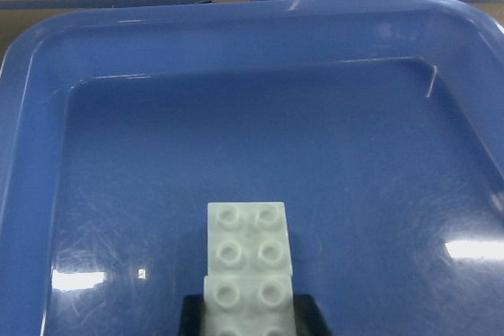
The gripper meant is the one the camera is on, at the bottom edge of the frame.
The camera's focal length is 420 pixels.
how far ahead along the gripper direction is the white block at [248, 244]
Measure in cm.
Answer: 0.7 cm
